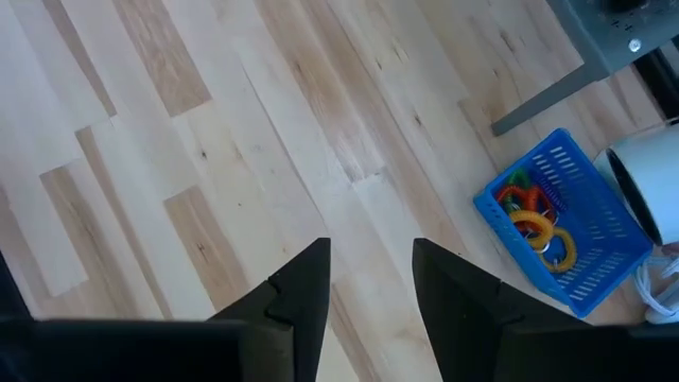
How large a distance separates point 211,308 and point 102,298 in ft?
0.334

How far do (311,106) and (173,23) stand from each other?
0.561ft

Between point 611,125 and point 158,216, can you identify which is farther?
point 611,125

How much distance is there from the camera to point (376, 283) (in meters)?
0.358

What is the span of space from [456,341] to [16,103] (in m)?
0.445

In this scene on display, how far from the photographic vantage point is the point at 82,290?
324 mm

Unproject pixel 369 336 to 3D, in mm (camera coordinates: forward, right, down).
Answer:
(349, 28, 147)

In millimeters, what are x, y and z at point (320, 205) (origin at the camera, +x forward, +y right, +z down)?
(361, -22, 14)

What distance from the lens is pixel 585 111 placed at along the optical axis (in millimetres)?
422

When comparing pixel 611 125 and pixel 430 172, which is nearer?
pixel 430 172

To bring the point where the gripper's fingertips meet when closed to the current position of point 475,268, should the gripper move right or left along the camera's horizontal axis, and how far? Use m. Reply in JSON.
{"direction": "right", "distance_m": 0.021}

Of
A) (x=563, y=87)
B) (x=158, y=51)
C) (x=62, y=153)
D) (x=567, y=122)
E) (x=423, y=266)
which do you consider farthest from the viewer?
(x=567, y=122)

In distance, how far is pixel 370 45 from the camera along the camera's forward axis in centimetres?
39.4

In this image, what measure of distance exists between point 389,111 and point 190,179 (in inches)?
8.80

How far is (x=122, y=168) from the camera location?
34.0cm

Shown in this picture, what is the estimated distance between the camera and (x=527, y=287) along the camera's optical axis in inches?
14.97

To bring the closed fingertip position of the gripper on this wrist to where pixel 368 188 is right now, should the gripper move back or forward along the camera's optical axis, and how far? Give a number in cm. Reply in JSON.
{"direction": "forward", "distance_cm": 26.1}

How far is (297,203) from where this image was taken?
35.8 centimetres

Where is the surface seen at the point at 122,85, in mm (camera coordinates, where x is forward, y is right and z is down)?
(350, -224, -109)

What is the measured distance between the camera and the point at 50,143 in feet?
1.093

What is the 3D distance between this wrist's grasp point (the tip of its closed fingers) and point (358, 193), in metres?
0.259

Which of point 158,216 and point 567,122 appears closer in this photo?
point 158,216

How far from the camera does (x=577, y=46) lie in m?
0.257

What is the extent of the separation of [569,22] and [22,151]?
1.602ft

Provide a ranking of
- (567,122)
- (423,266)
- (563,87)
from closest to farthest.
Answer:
(423,266) < (563,87) < (567,122)

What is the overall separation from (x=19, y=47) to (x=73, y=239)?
0.655 ft

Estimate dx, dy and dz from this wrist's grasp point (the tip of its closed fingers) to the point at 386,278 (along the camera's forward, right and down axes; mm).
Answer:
(251, 36, 72)
